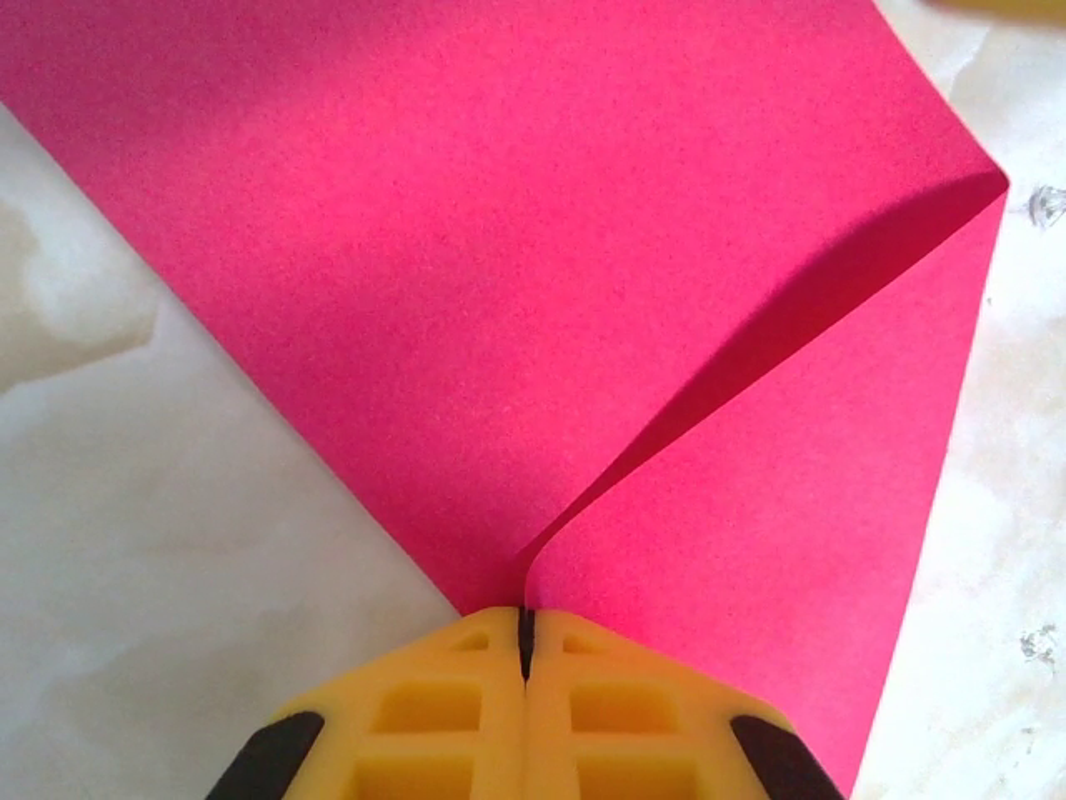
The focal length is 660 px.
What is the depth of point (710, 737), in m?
0.060
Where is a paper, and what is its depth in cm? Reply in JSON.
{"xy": [472, 229], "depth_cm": 8.4}
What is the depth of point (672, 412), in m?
0.094
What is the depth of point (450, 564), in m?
0.090
